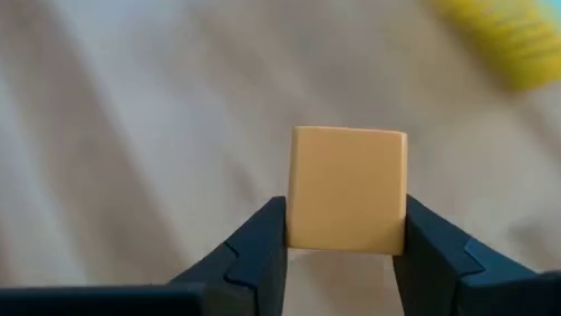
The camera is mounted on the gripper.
> Need depth of pixel (543, 257) from the camera.
(A) 29.6 cm
(B) 16.2 cm
(C) 8.9 cm
B
> Which object has the greater depth, pixel (532, 183) or pixel (394, 202)?
(A) pixel (394, 202)
(B) pixel (532, 183)
B
> Find the distance between pixel (40, 178) and pixel (137, 237).
(A) 11.8 cm
(B) 49.2 cm
(C) 5.8 cm
(D) 24.1 cm
C
> At what distance from the camera does pixel (500, 223) appear?
(A) 16.7 cm
(B) 7.9 cm
A
> For this image, determine the depth of pixel (40, 178).
(A) 53.6 cm
(B) 18.3 cm
(C) 31.3 cm
(D) 91.8 cm
B
> Distance of pixel (98, 153) from the lens?
(A) 29.0 cm
(B) 18.4 cm
B
> What distance separates pixel (137, 237) from the camera?
(A) 81.1 cm
(B) 174.8 cm
(C) 37.6 cm
(D) 17.5 cm
D
